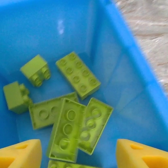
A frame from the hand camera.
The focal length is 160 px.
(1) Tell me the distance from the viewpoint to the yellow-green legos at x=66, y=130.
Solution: 18.1 centimetres.
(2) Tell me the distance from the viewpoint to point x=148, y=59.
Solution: 25.7 centimetres.
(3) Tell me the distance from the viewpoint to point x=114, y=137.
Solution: 20.4 centimetres.
